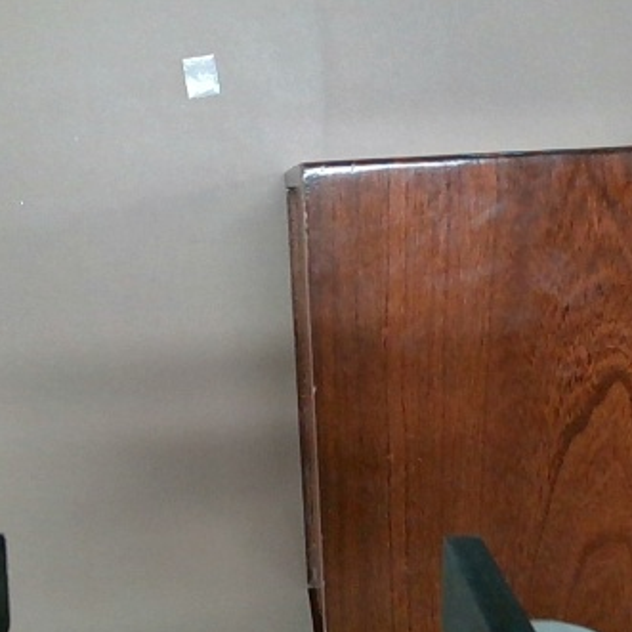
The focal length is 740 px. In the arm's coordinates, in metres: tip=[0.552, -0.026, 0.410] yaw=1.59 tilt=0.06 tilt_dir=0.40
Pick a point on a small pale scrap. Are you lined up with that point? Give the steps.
Small pale scrap: pixel (201, 77)
Where the gripper would land: (248, 285)
Gap right in the picture ≈ -0.031 m
Gap up in the picture ≈ 0.158 m
Picture right, in the arm's axes = (cos(yaw), sin(yaw)) = (cos(1.59), sin(1.59)) = (-0.019, 1.000)
Picture up, in the arm's axes = (-sin(yaw), cos(yaw)) = (-1.000, -0.019)
Move = gap right × picture right + gap up × picture up = -0.031 × (-0.019, 1.000) + 0.158 × (-1.000, -0.019) = (-0.157, -0.034) m
New position = tip + move = (0.552, -0.026) + (-0.157, -0.034) = (0.395, -0.060) m
Distance to move = √((-0.157)² + (-0.034)²) = 0.161 m
Lined up (within 0.02 m)? 0.161 ≥ 0.02, so no
